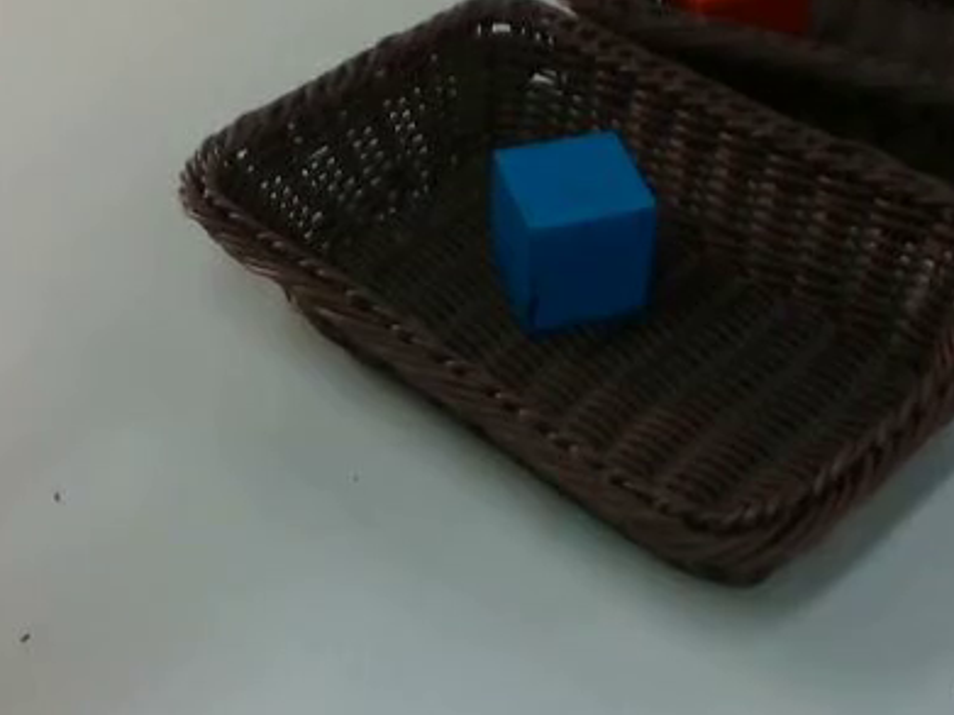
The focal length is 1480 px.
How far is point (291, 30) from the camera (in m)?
0.753
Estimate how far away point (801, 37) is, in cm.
65.3
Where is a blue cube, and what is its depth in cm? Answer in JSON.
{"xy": [569, 198], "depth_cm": 54.0}
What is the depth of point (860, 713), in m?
0.467
